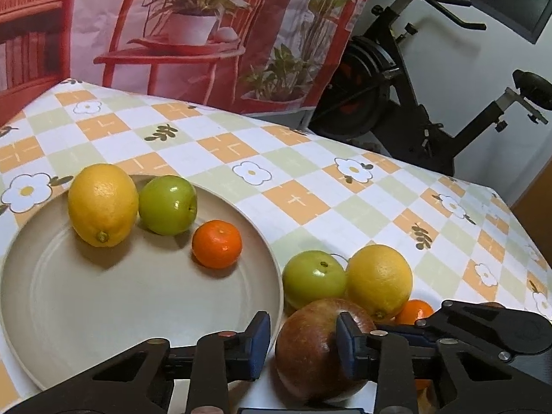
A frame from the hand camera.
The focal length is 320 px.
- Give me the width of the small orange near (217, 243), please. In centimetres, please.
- 3.8 centimetres
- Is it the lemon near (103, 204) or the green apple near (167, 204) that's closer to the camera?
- The lemon
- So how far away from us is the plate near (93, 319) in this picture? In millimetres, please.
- 170 millimetres
